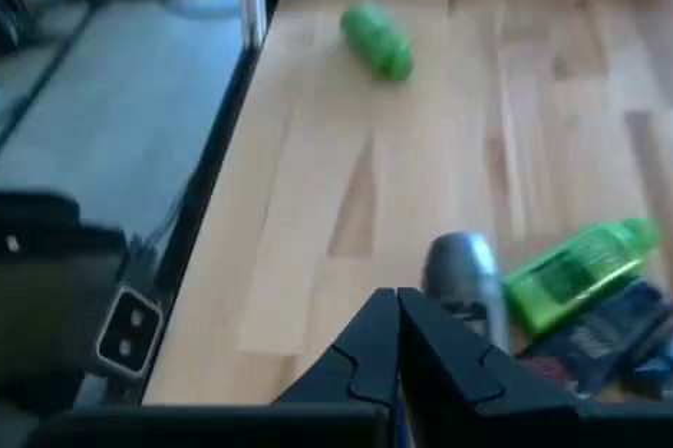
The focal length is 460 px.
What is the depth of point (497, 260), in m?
0.299
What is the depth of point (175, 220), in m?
0.351
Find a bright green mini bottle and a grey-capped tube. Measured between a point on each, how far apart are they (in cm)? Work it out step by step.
Bright green mini bottle: at (576, 270), depth ≈ 26.2 cm
Grey-capped tube: at (465, 276), depth ≈ 25.1 cm
Gap in the image plane ≈ 6.6 cm
Depth gap = 26.2 − 25.1 = 1.1 cm
Total distance = √(gap in the image plane² + depth gap²) = √(6.6² + 1.1²) = 6.7 cm
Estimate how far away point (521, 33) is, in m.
0.416
